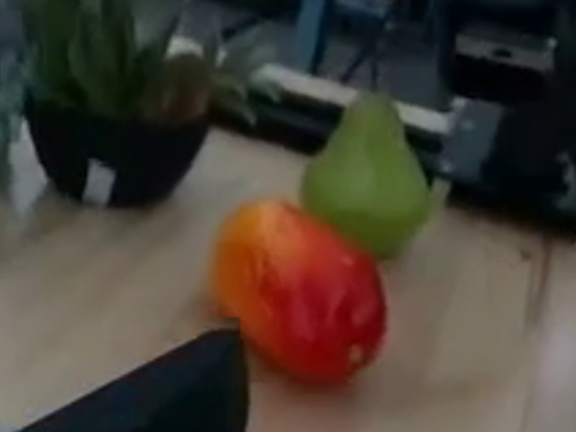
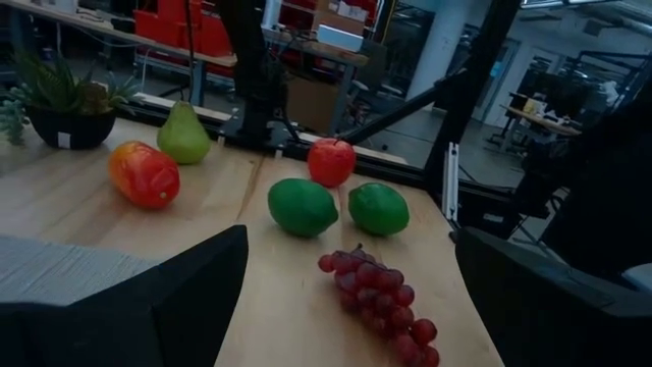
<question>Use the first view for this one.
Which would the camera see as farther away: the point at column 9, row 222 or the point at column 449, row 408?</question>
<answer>the point at column 9, row 222</answer>
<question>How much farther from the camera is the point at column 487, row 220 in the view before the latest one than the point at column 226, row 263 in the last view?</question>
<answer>50.5 cm</answer>
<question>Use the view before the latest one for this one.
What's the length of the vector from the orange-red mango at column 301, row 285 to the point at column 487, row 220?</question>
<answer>approx. 24.7 cm</answer>
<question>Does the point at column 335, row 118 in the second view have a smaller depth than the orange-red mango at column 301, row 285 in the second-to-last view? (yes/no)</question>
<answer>no</answer>
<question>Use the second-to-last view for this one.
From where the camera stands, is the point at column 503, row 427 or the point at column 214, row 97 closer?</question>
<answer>the point at column 503, row 427</answer>
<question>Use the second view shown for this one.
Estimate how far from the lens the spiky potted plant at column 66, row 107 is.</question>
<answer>approx. 41.3 cm</answer>
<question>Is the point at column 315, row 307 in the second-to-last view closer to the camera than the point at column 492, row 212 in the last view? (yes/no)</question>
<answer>yes</answer>
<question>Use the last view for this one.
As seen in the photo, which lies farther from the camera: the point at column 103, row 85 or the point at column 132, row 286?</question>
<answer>the point at column 103, row 85</answer>
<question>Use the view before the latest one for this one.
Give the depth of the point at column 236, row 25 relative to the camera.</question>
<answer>approx. 375.4 cm</answer>
